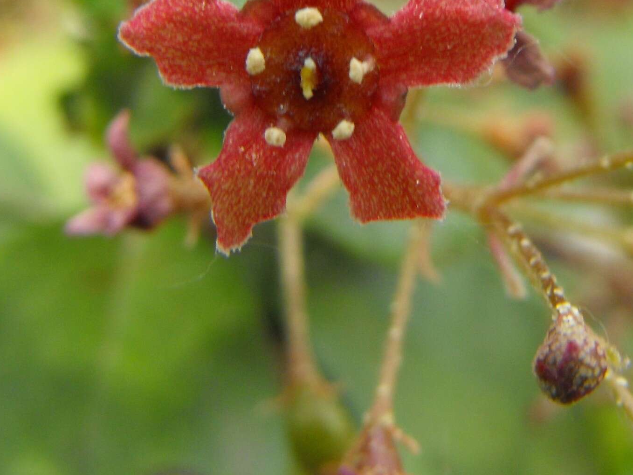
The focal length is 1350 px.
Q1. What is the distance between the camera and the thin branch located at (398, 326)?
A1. The thin branch located at (398, 326) is at a depth of 4.7cm.

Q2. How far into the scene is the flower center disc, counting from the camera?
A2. In this image, the depth of the flower center disc is roughly 4.6cm.

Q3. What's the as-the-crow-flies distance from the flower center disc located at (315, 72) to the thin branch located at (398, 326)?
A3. The direct distance between the flower center disc located at (315, 72) and the thin branch located at (398, 326) works out to 0.9cm.

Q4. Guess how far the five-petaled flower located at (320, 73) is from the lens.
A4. Relative to the camera, the five-petaled flower located at (320, 73) sits at a depth of 4.6cm.

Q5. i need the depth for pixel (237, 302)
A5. Pixel (237, 302) sits 6.8cm from the camera.

